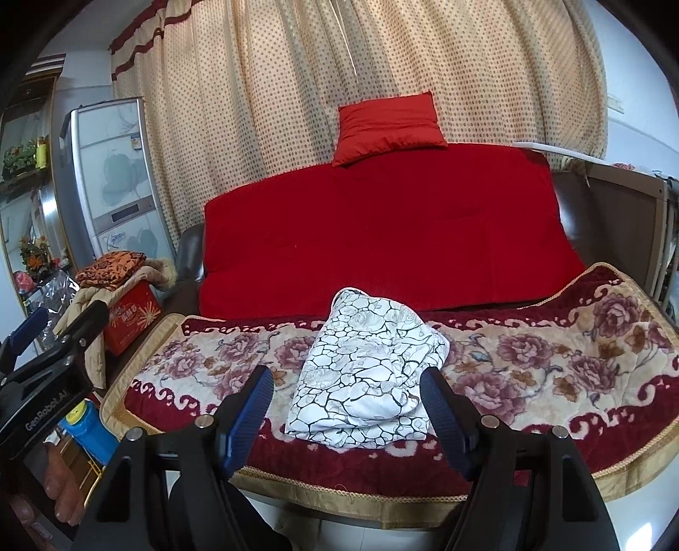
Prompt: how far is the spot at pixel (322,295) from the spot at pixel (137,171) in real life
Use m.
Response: About 1.351 m.

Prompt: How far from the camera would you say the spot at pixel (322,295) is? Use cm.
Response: Looks like 81.8 cm.

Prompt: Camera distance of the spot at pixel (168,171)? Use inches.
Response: I'd say 45.9 in.

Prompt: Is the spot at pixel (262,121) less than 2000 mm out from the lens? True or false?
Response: True

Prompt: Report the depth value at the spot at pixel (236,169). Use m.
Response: It's roughly 1.131 m from the lens.

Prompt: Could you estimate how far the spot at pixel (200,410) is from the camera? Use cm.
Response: Roughly 50.4 cm from the viewpoint.

